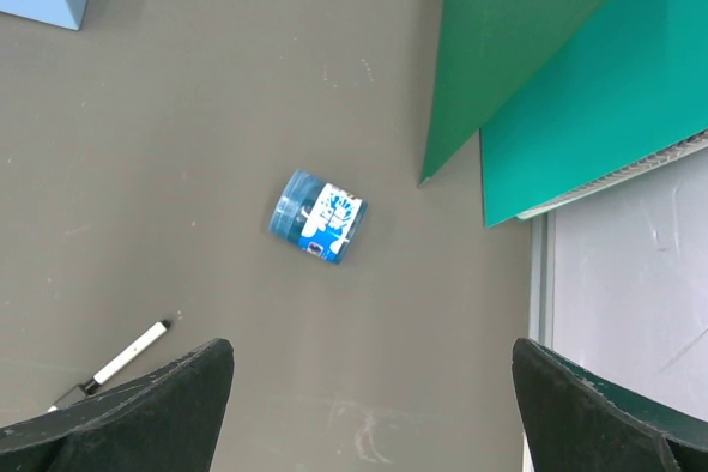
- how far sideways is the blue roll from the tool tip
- For the blue roll: 52mm to the left.
